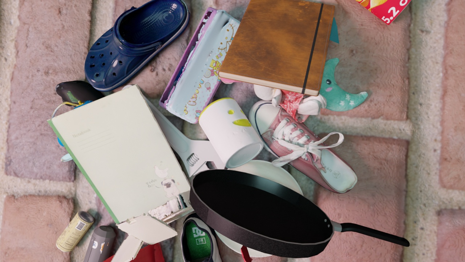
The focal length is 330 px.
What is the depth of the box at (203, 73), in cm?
63.6
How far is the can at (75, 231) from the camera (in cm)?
69.0
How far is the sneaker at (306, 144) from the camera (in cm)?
60.9
